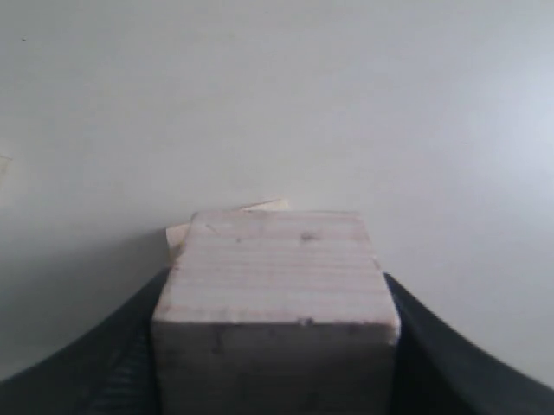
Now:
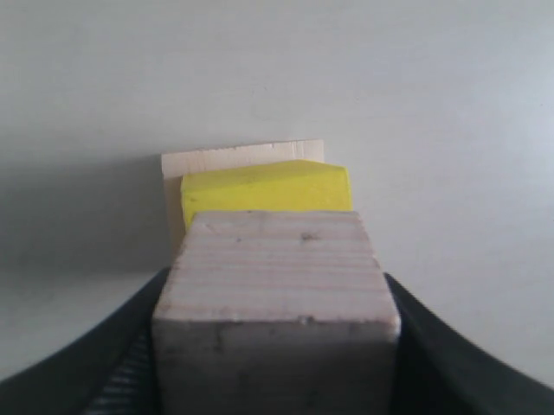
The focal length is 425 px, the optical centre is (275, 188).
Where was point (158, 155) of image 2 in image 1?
[163, 229]
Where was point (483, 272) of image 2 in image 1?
[445, 285]
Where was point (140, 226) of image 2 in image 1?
hidden
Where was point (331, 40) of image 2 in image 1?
[284, 119]
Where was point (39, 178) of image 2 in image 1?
[66, 265]
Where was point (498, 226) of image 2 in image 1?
[449, 244]
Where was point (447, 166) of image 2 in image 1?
[397, 201]
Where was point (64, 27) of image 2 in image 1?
[75, 143]
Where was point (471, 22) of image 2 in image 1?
[391, 88]
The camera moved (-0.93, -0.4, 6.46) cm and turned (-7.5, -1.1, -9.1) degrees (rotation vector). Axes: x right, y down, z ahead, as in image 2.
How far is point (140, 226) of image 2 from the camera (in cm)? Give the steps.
Same point in image 1: hidden, so can't triangulate
Depth: about 27.4 cm
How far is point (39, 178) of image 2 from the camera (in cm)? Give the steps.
Same point in image 1: (66, 265)
Lens distortion: small
With the camera's turn undone = (66, 265) rotated by (7.5, 1.1, 9.1) degrees = (73, 176)
Parallax in x = 73 - 39 = 34 px
Pixels from centre = 73 - 275 = -202 px
Depth = (focal length * move right - pixels from centre * move ahead) / parallax = (425 * (-0.93) - (-202) * 6.46) / 34 = (-395.25 - (-1304.92)) / 34 = 909.67 / 34 = 26.8 cm
